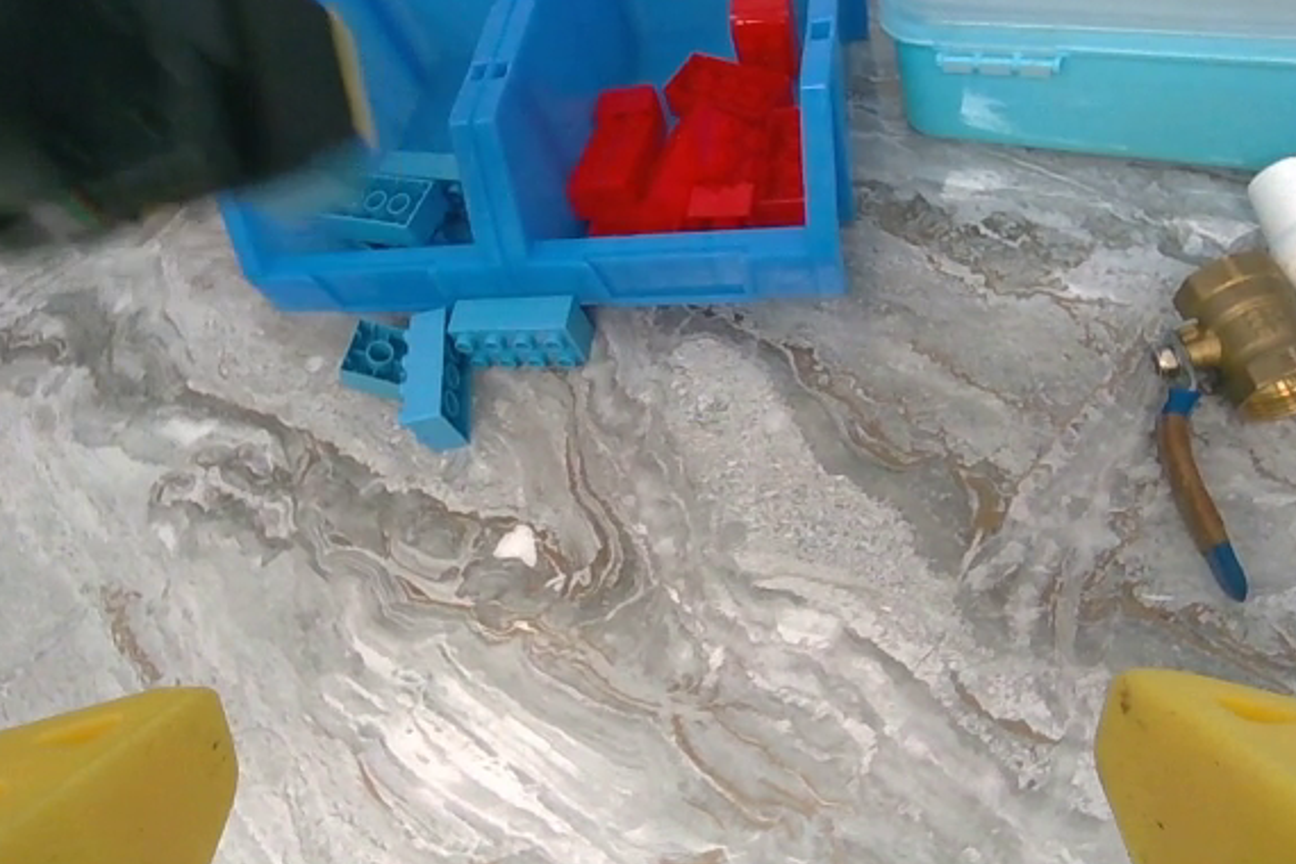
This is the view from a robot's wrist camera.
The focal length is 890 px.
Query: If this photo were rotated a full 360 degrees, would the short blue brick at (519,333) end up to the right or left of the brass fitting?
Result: Left
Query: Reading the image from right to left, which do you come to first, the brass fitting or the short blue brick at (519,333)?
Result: The brass fitting
